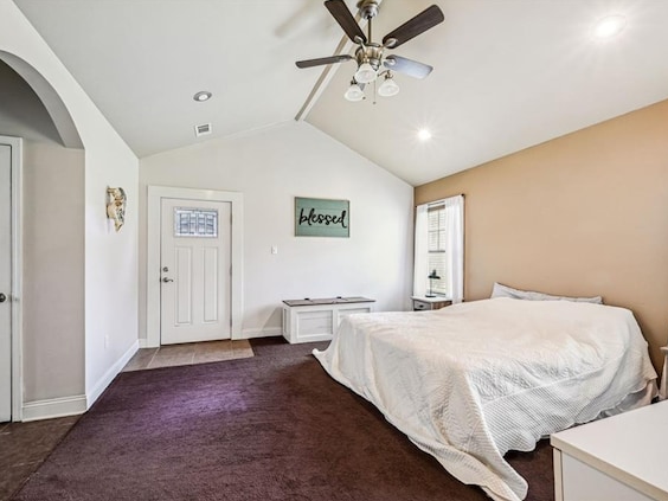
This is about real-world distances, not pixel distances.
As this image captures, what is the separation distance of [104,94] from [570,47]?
353cm

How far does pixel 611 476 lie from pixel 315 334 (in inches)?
155

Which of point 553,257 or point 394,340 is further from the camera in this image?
point 553,257

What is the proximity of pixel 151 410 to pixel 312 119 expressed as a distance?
161 inches

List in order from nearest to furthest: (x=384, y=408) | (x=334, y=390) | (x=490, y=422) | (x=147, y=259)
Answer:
(x=490, y=422) < (x=384, y=408) < (x=334, y=390) < (x=147, y=259)

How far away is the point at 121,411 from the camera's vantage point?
242 cm

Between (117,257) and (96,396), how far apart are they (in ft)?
4.26

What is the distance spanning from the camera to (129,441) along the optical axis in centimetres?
205

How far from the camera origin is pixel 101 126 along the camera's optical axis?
275 cm

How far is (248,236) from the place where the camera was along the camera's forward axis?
181 inches

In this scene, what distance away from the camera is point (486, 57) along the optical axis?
268cm

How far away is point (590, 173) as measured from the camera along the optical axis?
10.0 feet

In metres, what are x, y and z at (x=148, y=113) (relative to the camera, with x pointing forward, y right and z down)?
(3.00, -1.73, -1.28)

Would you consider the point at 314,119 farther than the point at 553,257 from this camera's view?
Yes

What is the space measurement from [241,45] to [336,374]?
9.40ft

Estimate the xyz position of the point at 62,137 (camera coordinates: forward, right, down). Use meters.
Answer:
(2.30, -1.94, -0.80)

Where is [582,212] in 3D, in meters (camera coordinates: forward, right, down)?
(3.11, 2.36, -0.36)

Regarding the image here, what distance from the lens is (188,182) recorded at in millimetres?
4331

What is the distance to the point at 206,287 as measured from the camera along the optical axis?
4390 mm

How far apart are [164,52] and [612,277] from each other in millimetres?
4019

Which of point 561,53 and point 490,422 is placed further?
point 561,53

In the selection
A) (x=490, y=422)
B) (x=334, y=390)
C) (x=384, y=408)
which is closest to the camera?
(x=490, y=422)

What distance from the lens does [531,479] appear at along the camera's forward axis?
5.52 feet
